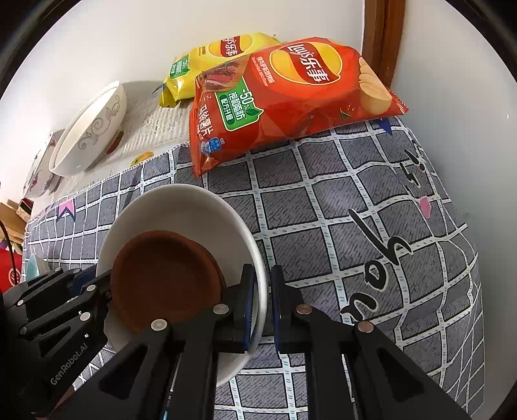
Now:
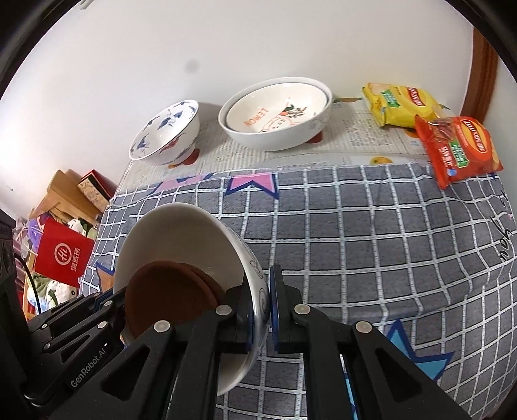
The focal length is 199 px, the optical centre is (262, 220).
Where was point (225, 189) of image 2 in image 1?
[56, 216]
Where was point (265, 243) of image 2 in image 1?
[67, 263]
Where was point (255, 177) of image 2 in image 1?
[66, 203]
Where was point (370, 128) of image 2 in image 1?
[166, 112]
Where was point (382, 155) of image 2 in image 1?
[150, 149]
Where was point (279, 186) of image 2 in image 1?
[76, 209]
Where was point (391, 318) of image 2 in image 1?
hidden
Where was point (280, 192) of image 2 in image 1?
[76, 215]
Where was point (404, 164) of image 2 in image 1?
[162, 155]
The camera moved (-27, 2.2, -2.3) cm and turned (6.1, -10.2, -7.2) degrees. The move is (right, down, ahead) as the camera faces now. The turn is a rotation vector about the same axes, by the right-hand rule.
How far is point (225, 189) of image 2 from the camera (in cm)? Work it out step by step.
Same point in image 1: (56, 216)
Lens distortion: too large to triangulate
Depth by eye ≈ 29.5 cm
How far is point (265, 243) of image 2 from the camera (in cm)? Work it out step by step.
Same point in image 1: (67, 263)
Lens distortion: too large to triangulate
Depth by eye ≈ 25.0 cm
